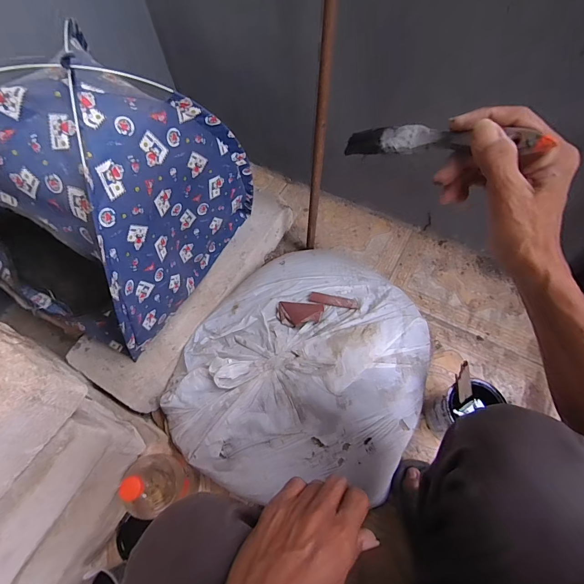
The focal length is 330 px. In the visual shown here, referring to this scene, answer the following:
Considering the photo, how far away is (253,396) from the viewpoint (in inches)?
23.94

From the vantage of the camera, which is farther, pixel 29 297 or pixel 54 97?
pixel 29 297

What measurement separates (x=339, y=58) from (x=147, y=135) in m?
0.502

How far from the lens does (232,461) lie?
578 mm

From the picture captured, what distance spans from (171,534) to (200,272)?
0.537 meters

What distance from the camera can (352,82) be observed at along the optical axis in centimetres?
72.9

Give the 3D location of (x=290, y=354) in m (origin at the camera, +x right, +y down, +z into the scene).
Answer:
(-0.002, 0.120, 0.632)

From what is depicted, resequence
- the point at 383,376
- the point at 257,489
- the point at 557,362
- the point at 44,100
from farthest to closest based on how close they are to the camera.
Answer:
1. the point at 383,376
2. the point at 257,489
3. the point at 44,100
4. the point at 557,362

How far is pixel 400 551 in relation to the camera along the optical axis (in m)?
0.571

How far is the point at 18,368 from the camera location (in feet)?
1.176

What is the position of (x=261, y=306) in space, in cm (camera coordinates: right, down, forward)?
(-6.3, 2.9, 67.3)

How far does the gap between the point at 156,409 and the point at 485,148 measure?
0.714 m

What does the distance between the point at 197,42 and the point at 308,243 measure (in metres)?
0.573

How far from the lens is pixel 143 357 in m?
0.666

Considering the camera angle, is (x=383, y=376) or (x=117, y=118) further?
(x=383, y=376)

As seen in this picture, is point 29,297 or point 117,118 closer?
point 117,118

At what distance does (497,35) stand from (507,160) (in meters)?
0.460

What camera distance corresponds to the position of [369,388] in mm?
618

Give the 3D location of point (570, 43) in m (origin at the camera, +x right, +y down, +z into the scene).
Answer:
(0.414, -0.370, 0.489)

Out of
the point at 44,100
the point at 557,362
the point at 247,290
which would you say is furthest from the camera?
the point at 247,290

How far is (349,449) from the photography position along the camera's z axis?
1.871 ft

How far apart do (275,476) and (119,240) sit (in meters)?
0.452

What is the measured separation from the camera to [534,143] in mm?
234
